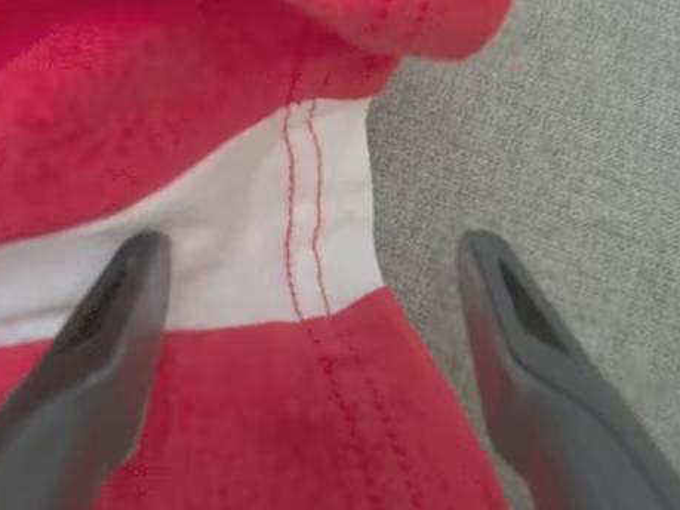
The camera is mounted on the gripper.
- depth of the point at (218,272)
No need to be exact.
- Around 12 cm.
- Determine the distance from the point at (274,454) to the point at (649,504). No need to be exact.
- Around 6 cm, point to point.
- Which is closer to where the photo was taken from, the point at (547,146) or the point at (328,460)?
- It looks like the point at (328,460) is nearer.
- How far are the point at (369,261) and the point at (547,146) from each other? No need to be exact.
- Roughly 4 cm in a straight line.
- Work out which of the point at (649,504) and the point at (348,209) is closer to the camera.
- Looks like the point at (649,504).
